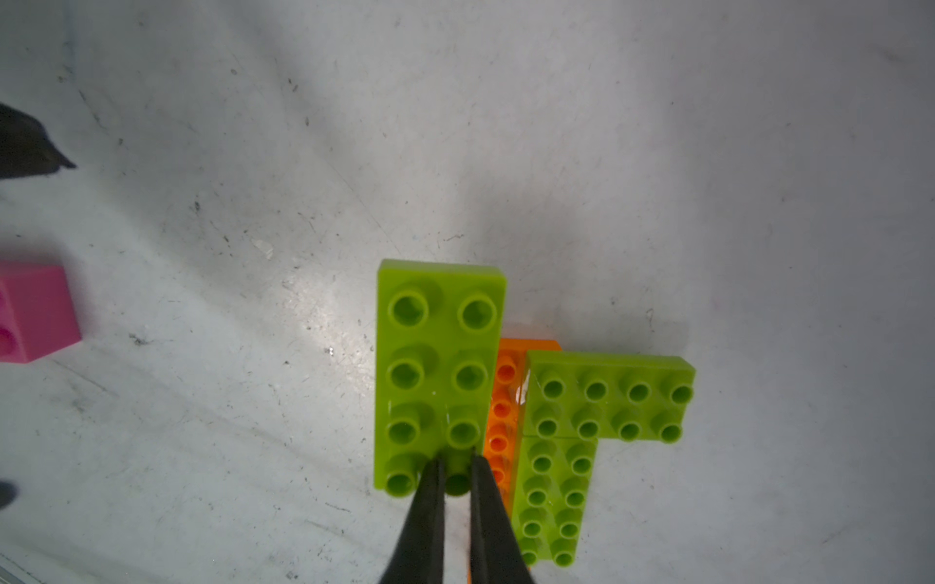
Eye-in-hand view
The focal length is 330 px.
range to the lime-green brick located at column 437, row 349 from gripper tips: 4 centimeters.
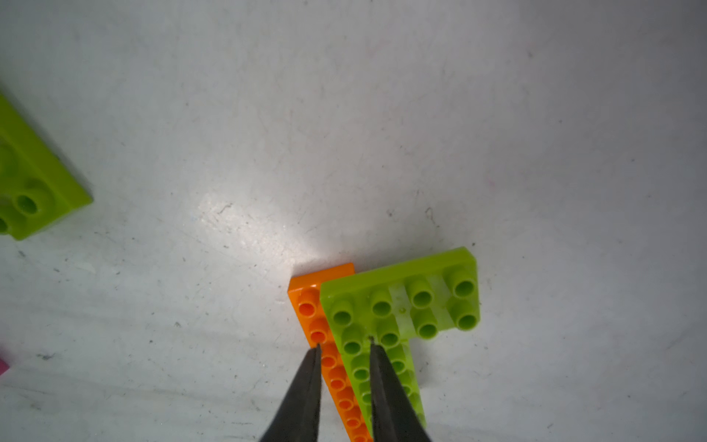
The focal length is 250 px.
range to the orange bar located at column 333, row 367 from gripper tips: 3 centimeters.
